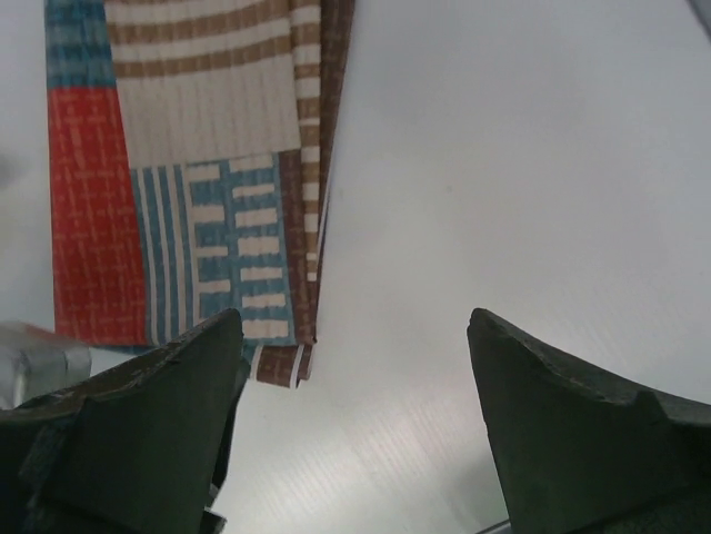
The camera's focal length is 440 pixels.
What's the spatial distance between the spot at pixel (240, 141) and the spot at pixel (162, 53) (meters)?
0.085 m

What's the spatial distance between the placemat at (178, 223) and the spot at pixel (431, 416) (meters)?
0.228 m

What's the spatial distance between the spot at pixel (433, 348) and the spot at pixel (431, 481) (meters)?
0.096 m

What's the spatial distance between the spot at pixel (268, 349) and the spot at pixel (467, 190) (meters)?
0.176 m

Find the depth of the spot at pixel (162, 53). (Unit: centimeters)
30.5 cm

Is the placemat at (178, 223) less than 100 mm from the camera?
No

